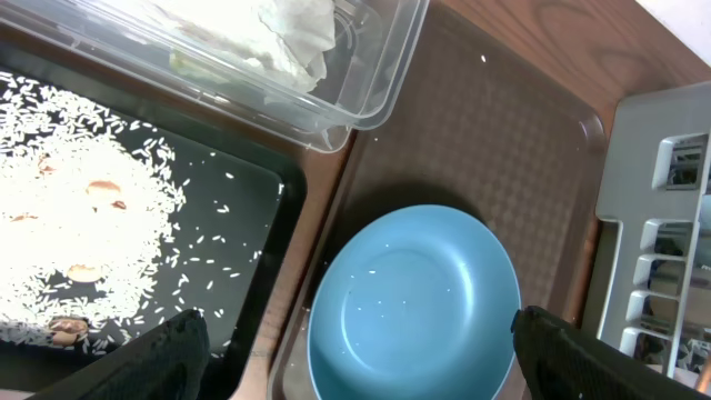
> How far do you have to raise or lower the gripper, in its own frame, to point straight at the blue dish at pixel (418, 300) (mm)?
162 millimetres down
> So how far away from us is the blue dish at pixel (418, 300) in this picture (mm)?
340 millimetres
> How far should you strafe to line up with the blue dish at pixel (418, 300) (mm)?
56 millimetres to the right
